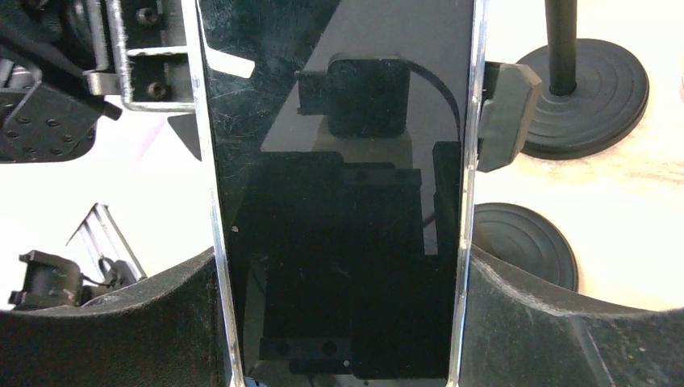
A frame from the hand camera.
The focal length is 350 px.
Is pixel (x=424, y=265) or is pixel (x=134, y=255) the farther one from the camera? pixel (x=134, y=255)
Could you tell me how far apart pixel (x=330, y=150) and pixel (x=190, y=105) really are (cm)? 7.9 cm
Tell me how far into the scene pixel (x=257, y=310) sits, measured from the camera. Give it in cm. 10.5 cm
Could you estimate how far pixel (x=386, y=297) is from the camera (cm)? 10.4 cm
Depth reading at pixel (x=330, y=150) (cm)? 9.4 cm
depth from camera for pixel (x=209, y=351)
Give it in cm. 9.9 cm
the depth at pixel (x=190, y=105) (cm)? 14.1 cm
